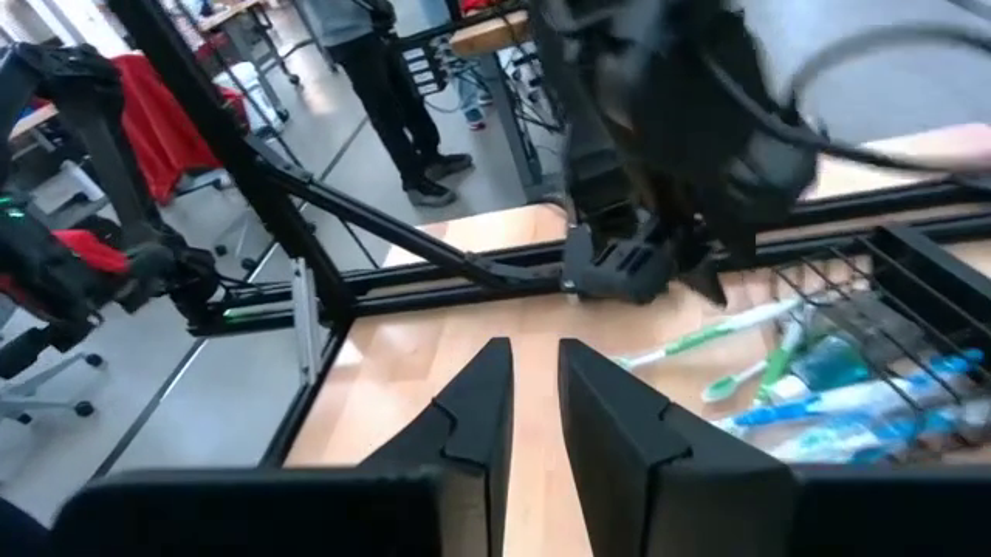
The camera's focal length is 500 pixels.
In order to align with the toothbrush at (x=765, y=311), should the arm translate left or right?
right

In gripper-forward terms, how far away is the toothbrush at (x=765, y=311) from the tips (mm)? Number only.
283

